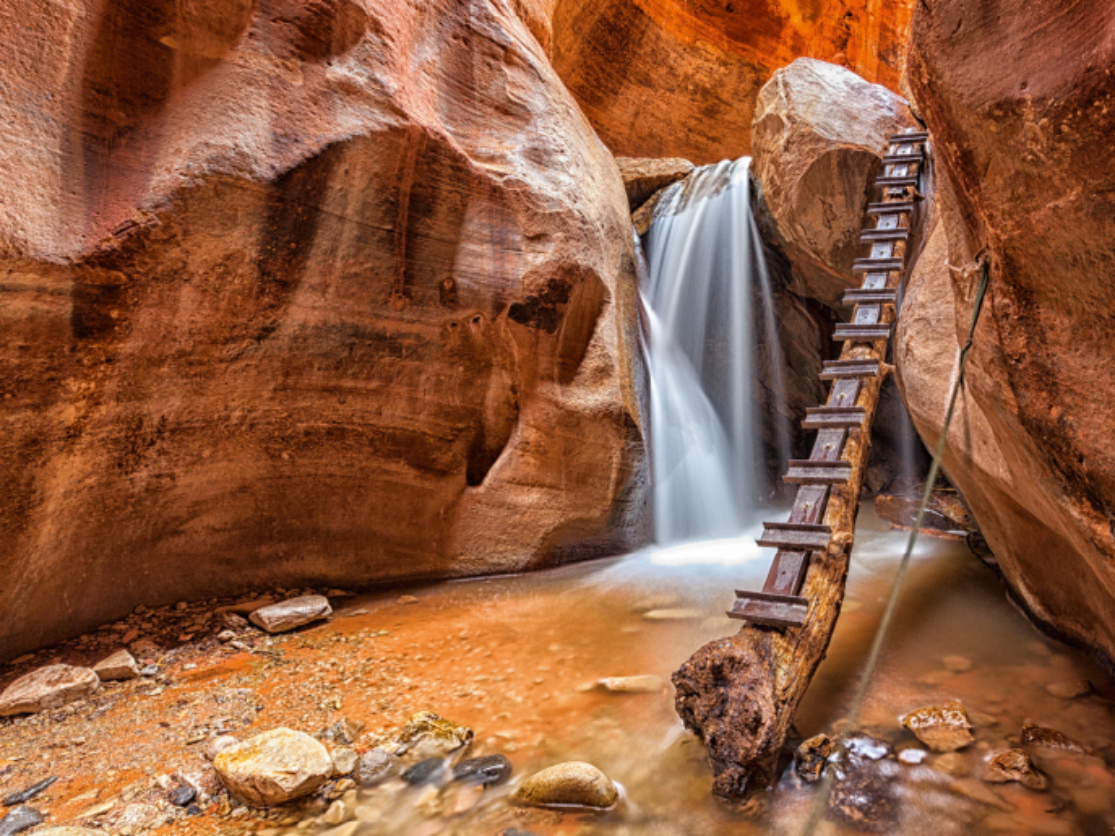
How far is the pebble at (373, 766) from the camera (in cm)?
257.0
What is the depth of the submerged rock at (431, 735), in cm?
279.5
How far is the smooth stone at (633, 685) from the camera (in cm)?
331.8
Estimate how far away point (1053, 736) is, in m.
2.770
